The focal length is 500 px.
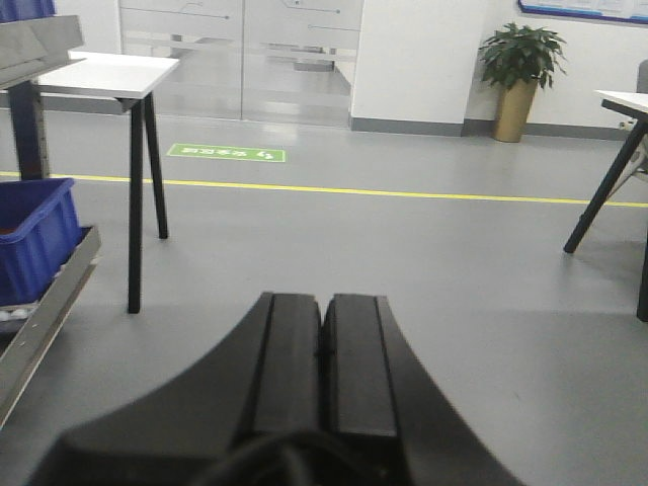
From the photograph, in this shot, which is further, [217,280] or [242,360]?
[217,280]

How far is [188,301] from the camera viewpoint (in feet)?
5.501

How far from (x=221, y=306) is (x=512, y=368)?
953 millimetres

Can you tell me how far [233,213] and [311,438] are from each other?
2374 mm

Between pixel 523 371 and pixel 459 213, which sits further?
pixel 459 213

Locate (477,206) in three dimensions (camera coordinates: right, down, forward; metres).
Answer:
(0.943, -0.086, 2.870)

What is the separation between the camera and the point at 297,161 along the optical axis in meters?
3.248

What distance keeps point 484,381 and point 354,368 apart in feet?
5.072

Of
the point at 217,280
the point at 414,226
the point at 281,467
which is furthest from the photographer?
the point at 414,226

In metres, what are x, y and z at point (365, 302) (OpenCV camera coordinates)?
(0.012, 0.018, 0.114)

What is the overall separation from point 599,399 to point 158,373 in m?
1.256

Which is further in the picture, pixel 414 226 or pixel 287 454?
pixel 414 226

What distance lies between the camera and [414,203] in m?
2.804

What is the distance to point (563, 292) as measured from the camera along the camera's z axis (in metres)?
1.984

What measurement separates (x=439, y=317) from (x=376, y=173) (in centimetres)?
151.0

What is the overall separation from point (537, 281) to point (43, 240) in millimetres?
1785

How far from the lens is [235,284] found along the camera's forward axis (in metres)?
1.844

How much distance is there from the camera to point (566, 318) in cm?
182.2

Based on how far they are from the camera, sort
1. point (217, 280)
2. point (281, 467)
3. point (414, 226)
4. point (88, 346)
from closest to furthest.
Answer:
point (281, 467)
point (88, 346)
point (217, 280)
point (414, 226)

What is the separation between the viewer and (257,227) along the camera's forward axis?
2282 millimetres

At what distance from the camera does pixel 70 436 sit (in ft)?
0.202

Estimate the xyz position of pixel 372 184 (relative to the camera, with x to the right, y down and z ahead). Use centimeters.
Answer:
(35.3, -21.5, 296.0)

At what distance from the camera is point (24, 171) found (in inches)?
64.59
